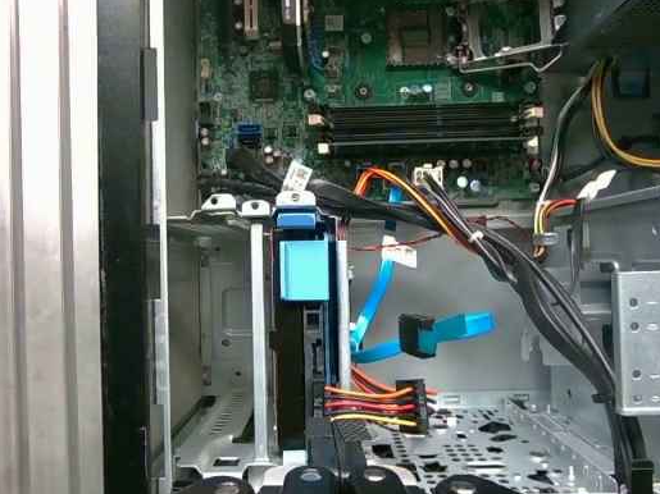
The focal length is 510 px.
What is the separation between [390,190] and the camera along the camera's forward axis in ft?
1.19

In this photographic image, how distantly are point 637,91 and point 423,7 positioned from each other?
167 mm

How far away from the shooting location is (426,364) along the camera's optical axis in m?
0.38

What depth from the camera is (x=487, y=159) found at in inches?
14.37

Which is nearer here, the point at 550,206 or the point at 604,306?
the point at 550,206

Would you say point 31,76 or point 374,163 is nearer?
point 374,163

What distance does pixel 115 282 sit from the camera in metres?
0.20

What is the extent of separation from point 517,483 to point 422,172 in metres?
0.19

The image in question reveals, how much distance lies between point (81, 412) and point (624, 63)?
472 millimetres

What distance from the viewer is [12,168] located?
1.251 feet

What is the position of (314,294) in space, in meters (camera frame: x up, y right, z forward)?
(-0.021, -0.007, 0.223)

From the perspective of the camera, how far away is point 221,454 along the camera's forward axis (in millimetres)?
238

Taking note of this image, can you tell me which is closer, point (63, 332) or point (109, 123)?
point (109, 123)

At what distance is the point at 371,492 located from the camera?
0.357 ft

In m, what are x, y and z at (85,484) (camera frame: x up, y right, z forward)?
(-0.182, -0.187, 0.376)

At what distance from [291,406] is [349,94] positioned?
0.23 meters

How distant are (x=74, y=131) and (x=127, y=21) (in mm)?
209

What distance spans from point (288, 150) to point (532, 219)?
0.18 m

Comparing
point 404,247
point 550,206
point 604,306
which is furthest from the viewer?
point 604,306

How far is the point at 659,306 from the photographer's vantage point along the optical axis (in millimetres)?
220

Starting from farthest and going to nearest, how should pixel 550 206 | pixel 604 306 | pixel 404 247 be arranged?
pixel 604 306
pixel 550 206
pixel 404 247

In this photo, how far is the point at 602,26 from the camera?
307mm

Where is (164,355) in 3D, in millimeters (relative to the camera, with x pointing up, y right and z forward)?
(-46, -70, 212)
